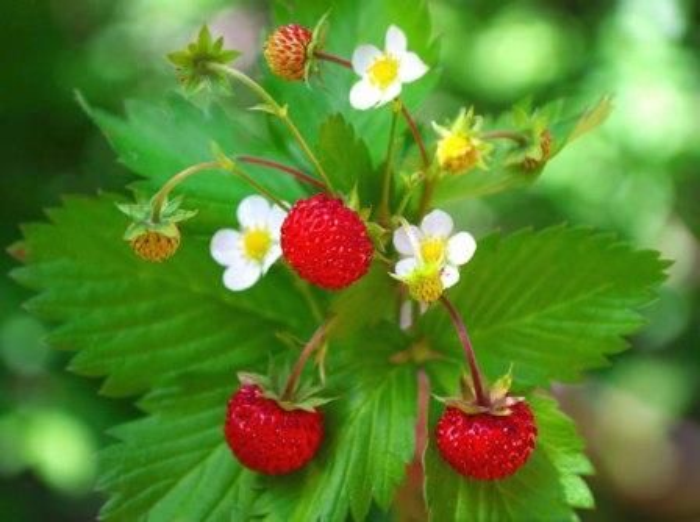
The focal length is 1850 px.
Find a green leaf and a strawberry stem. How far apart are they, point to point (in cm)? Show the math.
Green leaf: at (146, 300), depth: about 26.6 cm
Strawberry stem: at (277, 113), depth: about 23.2 cm
Offset in the image plane: about 3.2 cm
Depth offset = 26.6 - 23.2 = 3.4 cm
Distance = sqrt(offset in the image plane^2 + depth offset^2) = sqrt(3.2^2 + 3.4^2) = 4.7 cm
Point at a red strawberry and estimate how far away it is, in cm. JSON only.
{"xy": [486, 441], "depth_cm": 23.3}
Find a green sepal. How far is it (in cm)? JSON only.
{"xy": [277, 389], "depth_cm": 24.6}
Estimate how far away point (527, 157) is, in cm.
24.2
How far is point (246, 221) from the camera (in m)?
0.254
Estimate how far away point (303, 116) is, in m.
0.262
